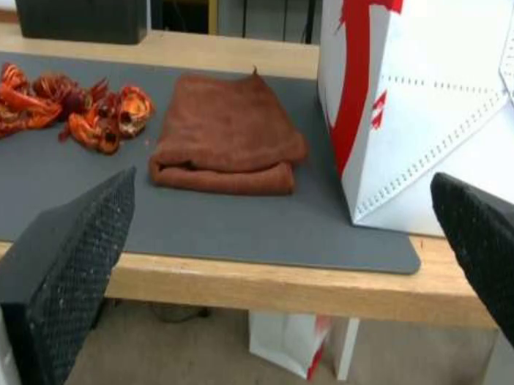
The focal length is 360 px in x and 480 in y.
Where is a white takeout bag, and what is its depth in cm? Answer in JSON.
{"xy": [470, 60], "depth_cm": 25.1}
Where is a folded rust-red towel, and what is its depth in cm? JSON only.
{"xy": [230, 134], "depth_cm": 38.7}
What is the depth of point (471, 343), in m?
1.201
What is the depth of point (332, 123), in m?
0.366
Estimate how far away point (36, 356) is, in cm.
7.0
